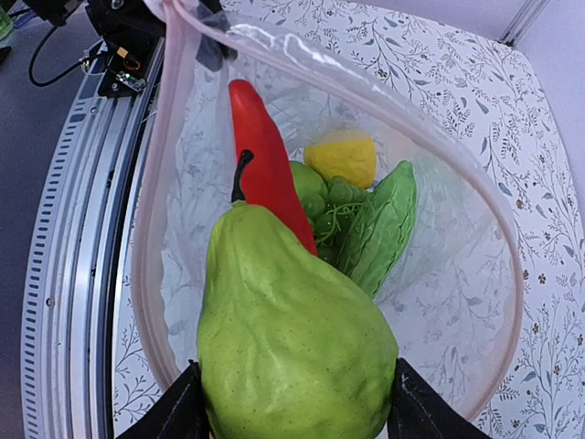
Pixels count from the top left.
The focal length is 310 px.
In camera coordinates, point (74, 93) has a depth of 38.5 cm.
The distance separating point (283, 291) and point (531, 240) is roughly 45.5 cm.
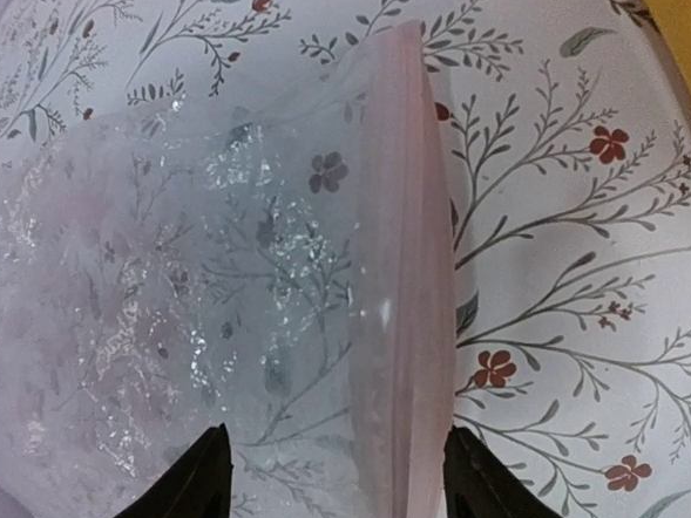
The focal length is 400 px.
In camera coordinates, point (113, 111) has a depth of 20.2 cm.
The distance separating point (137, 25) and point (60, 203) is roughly 13.4 cm.
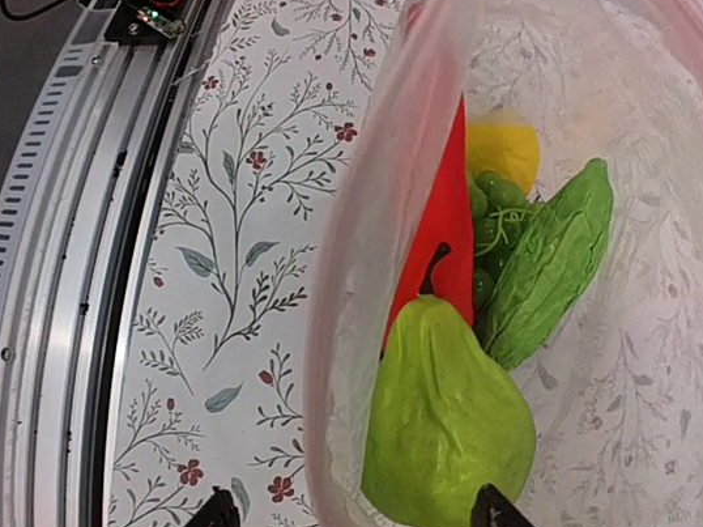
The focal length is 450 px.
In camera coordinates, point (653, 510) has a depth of 29.7 cm.
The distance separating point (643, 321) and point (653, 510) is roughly 17.9 cm.
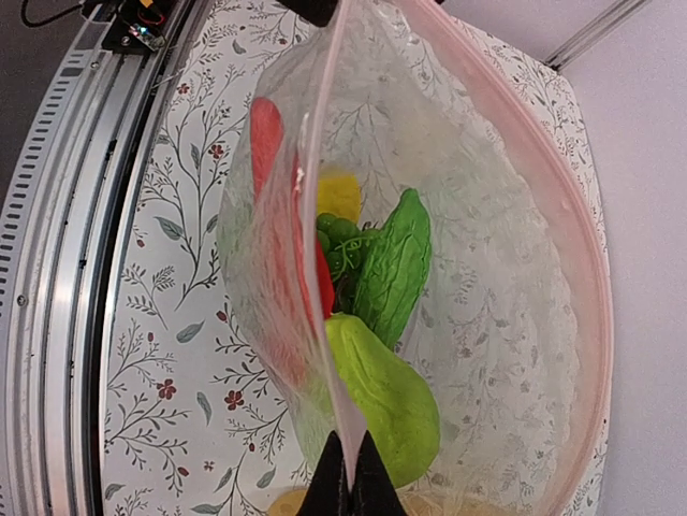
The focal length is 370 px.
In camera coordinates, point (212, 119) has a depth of 35.7 cm.
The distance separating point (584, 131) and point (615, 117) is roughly 7.8 cm.
